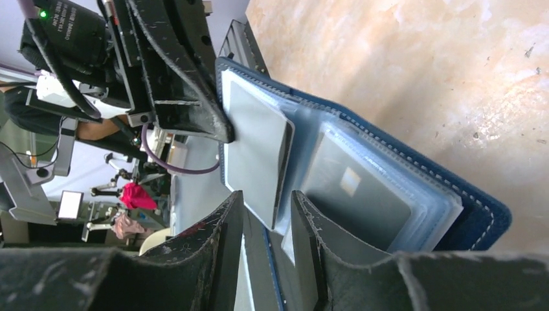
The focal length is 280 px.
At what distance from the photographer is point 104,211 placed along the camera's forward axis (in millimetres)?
3043

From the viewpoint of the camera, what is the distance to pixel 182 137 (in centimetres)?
85.6

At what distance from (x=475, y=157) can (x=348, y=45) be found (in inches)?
6.36

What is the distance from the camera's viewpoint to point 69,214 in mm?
2944

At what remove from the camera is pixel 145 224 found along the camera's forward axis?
3232 millimetres

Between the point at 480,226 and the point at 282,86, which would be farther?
the point at 282,86

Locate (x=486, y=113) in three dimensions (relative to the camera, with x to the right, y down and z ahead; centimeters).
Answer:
(11.6, -2.4, 15.1)

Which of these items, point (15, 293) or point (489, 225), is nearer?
point (15, 293)

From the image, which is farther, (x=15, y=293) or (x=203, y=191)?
(x=203, y=191)

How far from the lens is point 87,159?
135.21 inches

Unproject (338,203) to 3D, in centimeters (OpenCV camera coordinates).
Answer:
(2.9, 2.1, 12.7)

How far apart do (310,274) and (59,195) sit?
3.947 metres

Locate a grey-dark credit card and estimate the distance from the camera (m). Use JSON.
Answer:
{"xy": [256, 149], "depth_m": 0.163}

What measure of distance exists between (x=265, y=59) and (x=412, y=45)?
27.9 centimetres

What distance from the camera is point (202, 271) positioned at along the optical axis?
6.2cm

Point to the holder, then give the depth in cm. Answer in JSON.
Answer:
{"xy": [476, 217], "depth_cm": 9.2}

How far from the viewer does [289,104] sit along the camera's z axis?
0.133 m

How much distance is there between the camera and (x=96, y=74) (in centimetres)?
28.2

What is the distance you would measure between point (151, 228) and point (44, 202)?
2865 mm
